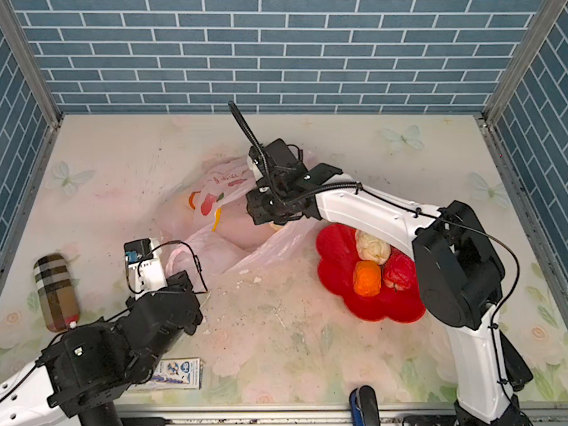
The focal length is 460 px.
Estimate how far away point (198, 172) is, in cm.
112.2
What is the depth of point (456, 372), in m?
0.636
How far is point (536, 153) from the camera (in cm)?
109.2
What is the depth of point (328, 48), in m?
1.104
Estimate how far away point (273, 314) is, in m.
0.892
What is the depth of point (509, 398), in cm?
64.3
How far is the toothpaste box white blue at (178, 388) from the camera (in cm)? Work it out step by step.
Edge pixels: (153, 389), (202, 388)
True size ≈ 8.5 cm
Size in pixels = √((202 - 153)² + (389 - 388)²) = 49 px
Distance from the camera = focal length · true size / size in pixels = 460 · 8.5 / 49 = 79.8 cm
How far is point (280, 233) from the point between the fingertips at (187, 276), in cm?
17.8
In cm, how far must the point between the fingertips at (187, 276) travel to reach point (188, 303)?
19.0
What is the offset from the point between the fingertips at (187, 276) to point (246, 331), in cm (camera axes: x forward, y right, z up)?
11.3, 9.6, -13.4
